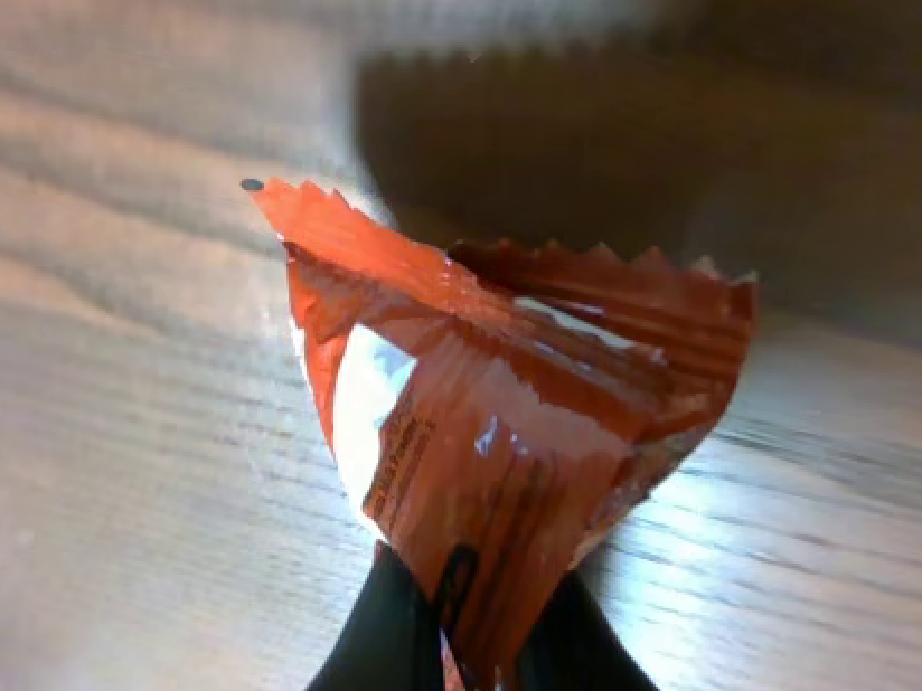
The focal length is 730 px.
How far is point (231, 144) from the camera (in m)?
0.095
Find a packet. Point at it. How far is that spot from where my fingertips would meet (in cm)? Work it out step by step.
Where the fingertips would meet: pixel (455, 574), depth ≈ 9.5 cm
Packet: pixel (520, 370), depth ≈ 7.2 cm
Ahead = object depth - fingertip depth = 7.2 - 9.5 = -2.3 cm
Right of the fingertips ≈ 0.6 cm
Down from the fingertips ≈ -2.9 cm
Straight-line distance = √(ahead² + right² + down²) = √((-2.3)² + 0.6² + (-2.9)²) = 3.7 cm
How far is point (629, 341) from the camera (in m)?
0.073
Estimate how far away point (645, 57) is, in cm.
7.4
